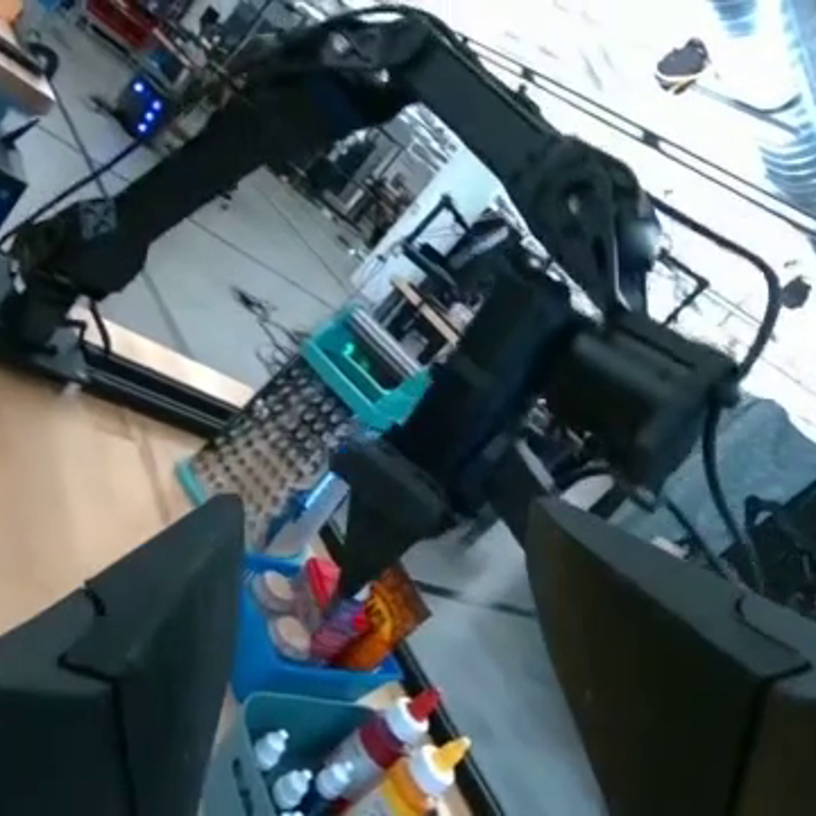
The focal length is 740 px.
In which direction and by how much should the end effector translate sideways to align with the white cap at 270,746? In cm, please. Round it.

5 to the left

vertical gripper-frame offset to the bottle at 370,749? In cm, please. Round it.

33 down

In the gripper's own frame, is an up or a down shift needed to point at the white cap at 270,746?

down

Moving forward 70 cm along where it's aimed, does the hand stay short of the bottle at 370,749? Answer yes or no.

no

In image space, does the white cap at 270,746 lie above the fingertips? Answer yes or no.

no

